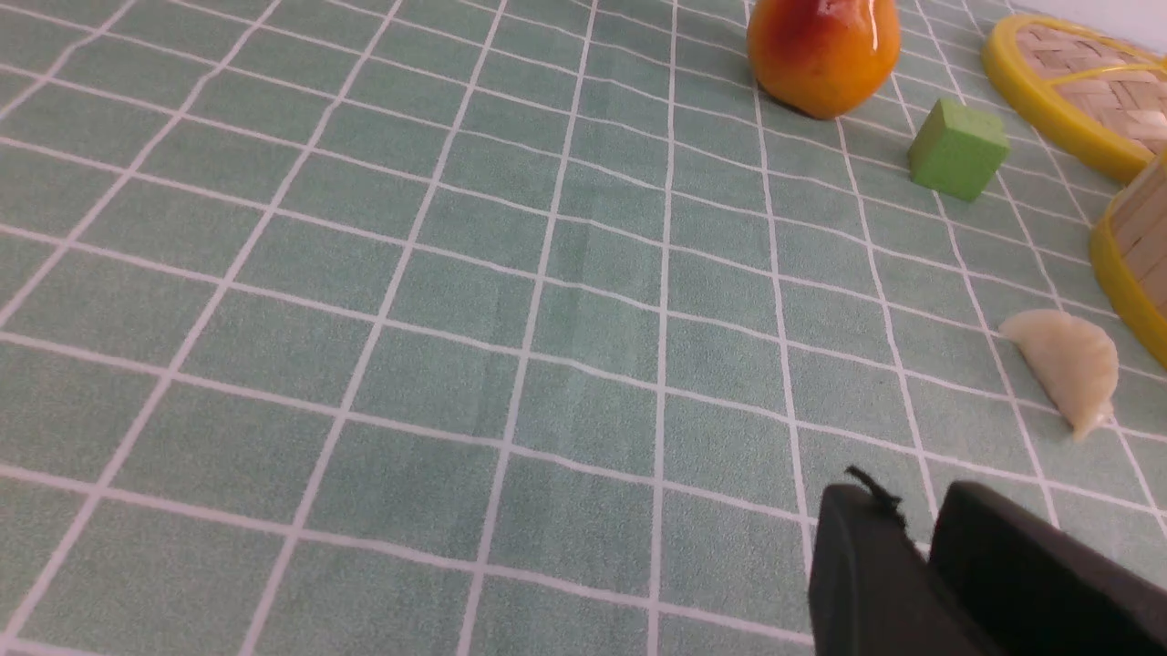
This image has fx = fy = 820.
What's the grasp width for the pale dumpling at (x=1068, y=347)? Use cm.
3.1 centimetres.
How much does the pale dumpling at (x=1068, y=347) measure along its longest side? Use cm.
5.1 centimetres.
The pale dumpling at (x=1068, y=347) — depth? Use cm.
33.3 centimetres.
